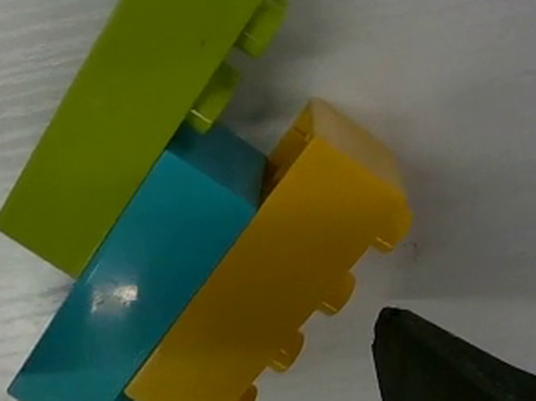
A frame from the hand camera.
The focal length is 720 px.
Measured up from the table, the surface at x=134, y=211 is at 0.03 m.
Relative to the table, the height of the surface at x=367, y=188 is 0.03 m.
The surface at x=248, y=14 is 0.03 m above the table.
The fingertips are 0.02 m off the table.
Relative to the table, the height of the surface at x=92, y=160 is 0.03 m.
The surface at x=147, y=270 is 0.03 m above the table.
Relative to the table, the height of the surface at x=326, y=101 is 0.00 m.
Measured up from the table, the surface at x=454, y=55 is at 0.00 m.
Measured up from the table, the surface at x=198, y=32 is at 0.03 m.
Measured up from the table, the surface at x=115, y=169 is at 0.03 m.
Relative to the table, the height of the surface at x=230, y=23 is 0.03 m.
